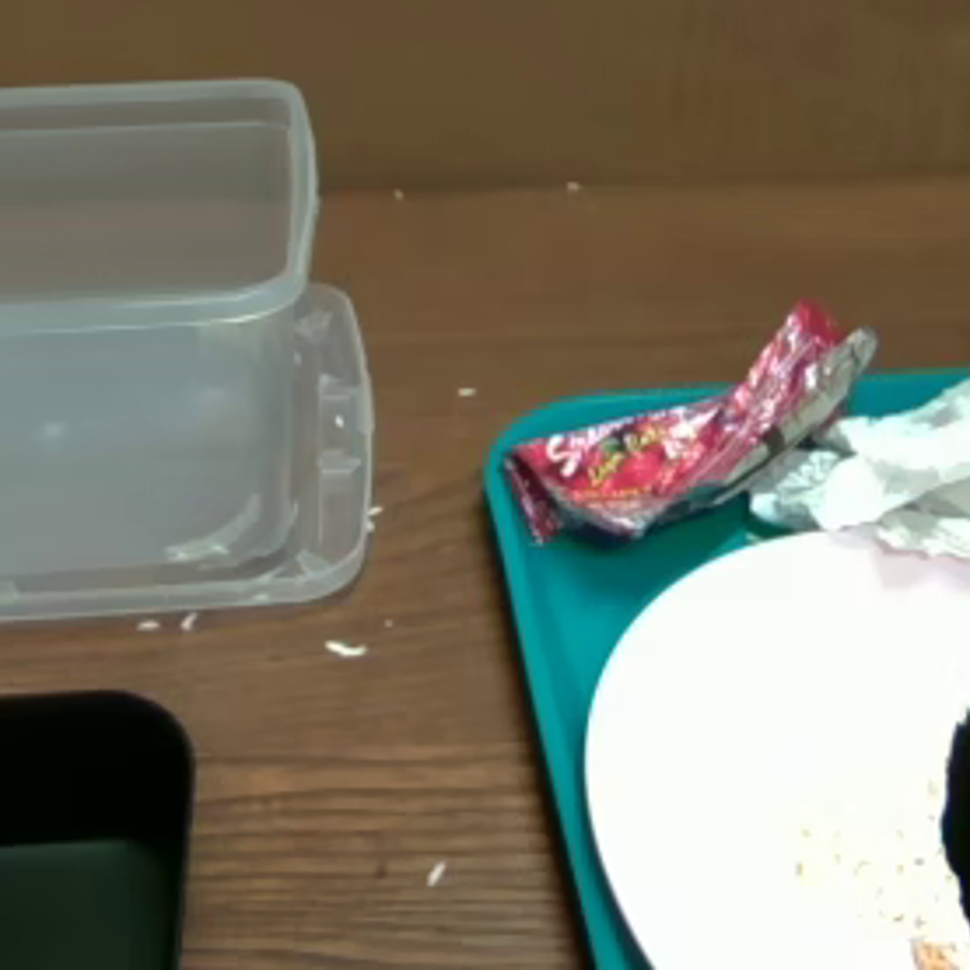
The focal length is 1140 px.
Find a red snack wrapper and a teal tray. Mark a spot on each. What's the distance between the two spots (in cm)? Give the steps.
Red snack wrapper: pixel (611, 477), depth ≈ 36.5 cm
Teal tray: pixel (583, 583), depth ≈ 34.7 cm
Offset across the image ≈ 3.2 cm
Depth offset = 36.5 - 34.7 = 1.8 cm
Total distance = √(offset across the image² + depth offset²) = √(3.2² + 1.8²) = 3.7 cm
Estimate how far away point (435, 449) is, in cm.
41.4
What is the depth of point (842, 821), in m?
0.268
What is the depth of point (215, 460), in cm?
39.4
